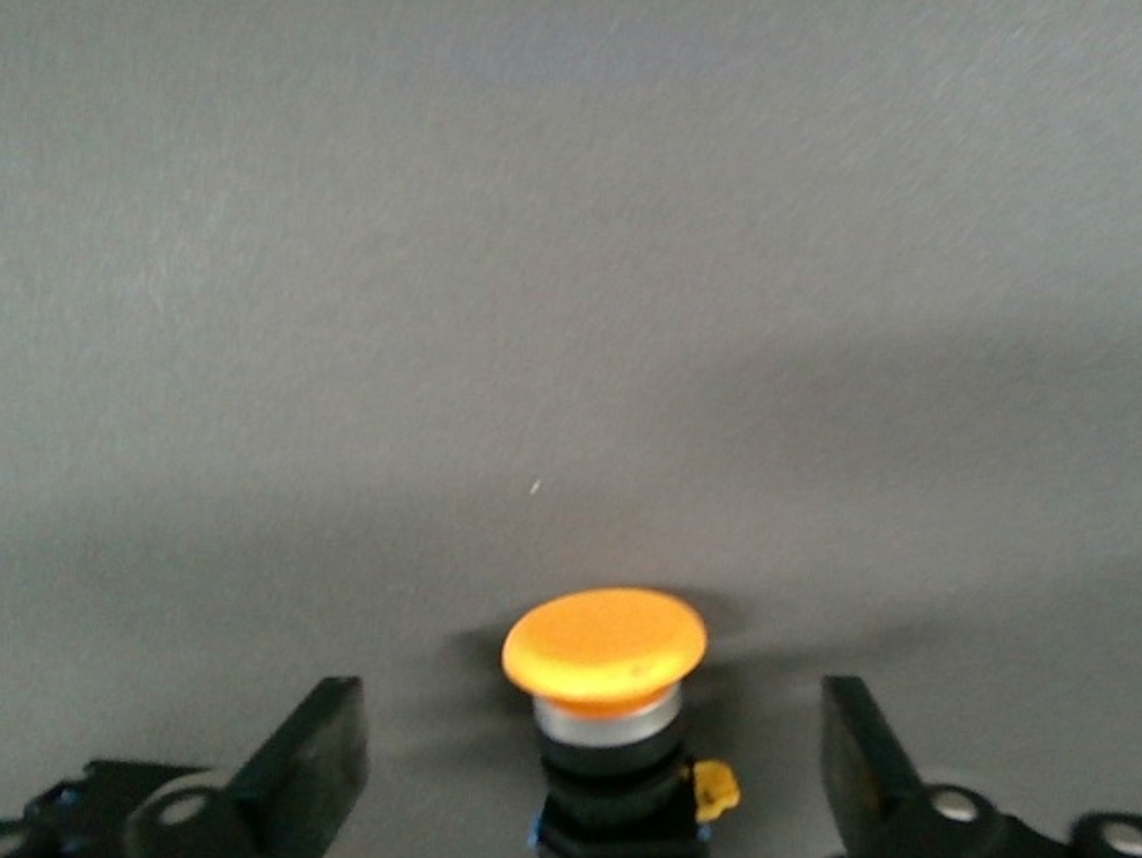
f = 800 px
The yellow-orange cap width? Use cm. 3.8 centimetres
